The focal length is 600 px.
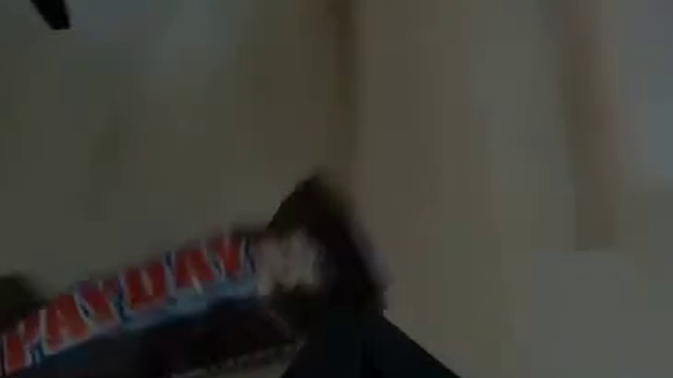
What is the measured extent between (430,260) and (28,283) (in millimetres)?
108

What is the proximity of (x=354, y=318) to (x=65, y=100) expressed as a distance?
0.113 metres

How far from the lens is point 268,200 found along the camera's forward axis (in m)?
0.168

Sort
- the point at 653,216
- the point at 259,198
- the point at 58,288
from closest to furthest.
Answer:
the point at 58,288
the point at 259,198
the point at 653,216

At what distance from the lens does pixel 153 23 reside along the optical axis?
0.601 feet

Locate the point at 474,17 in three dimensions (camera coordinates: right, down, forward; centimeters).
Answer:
(4.6, -5.8, 21.1)

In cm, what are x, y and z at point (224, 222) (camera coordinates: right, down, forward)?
(-3.1, 0.9, 16.3)

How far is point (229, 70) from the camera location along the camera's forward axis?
0.597 feet

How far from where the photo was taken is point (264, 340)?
11.8 centimetres

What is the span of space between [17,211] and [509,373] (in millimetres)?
139

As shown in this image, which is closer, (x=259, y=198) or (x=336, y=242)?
(x=336, y=242)

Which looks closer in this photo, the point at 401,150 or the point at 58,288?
the point at 58,288

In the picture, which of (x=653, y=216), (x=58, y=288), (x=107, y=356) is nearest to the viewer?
(x=107, y=356)

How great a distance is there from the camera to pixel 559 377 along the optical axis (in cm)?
16.6

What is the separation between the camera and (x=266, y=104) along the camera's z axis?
0.180 metres

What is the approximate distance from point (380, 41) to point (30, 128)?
0.109m

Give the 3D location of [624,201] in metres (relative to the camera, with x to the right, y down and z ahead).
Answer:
(0.090, 0.004, 0.194)

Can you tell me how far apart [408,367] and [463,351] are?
0.294ft

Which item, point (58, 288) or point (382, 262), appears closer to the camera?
point (58, 288)

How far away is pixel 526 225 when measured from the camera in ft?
0.600

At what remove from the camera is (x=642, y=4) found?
23.0cm

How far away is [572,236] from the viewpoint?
185mm

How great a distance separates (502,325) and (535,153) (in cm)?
5.8
